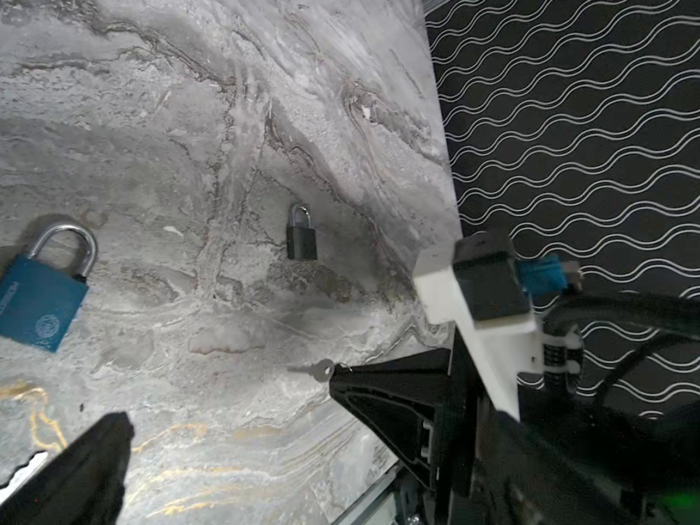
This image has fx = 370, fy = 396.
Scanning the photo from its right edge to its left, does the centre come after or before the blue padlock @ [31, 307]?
before
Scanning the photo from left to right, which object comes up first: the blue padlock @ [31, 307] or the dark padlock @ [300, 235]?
the blue padlock
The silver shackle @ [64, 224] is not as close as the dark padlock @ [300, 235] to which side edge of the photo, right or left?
right
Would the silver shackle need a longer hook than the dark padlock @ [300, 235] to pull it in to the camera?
no
